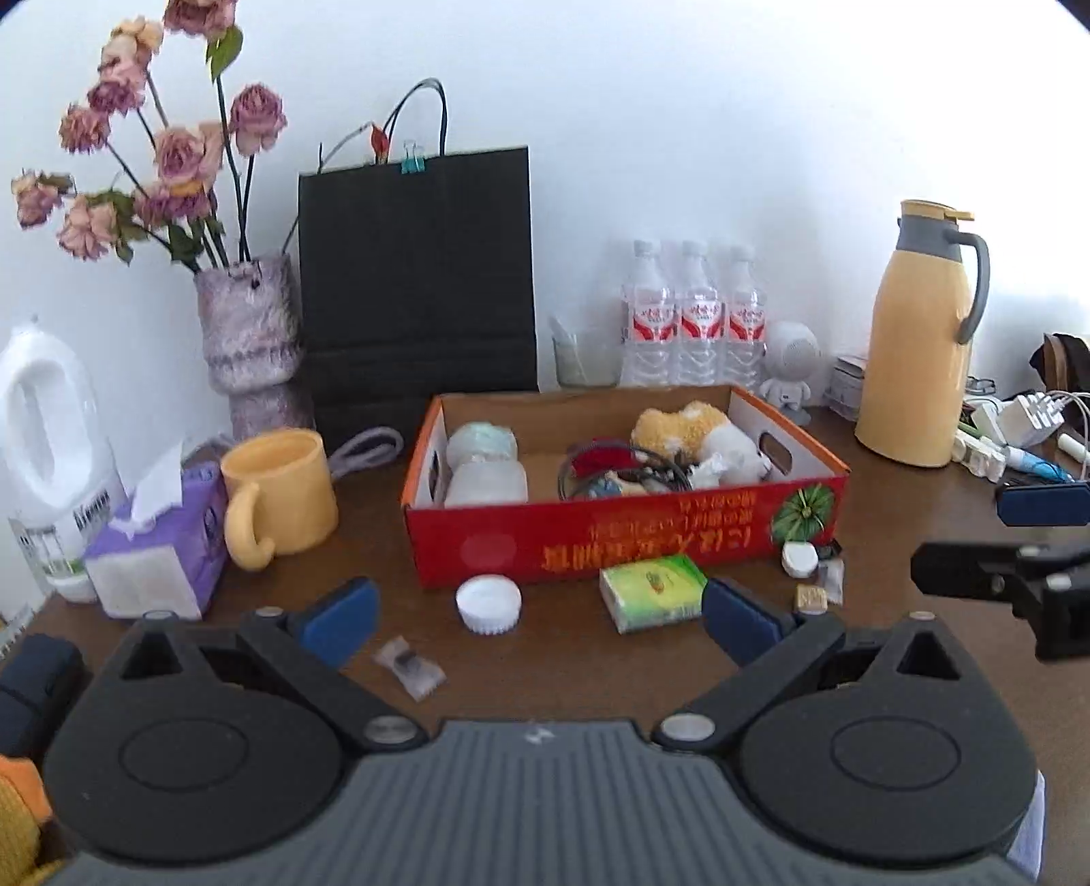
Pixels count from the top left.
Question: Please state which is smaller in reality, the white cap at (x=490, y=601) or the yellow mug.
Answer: white cap

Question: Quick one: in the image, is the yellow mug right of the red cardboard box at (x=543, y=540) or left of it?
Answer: left

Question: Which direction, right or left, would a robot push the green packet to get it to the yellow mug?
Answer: left

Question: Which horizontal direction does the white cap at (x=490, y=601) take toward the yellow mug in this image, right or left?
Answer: left

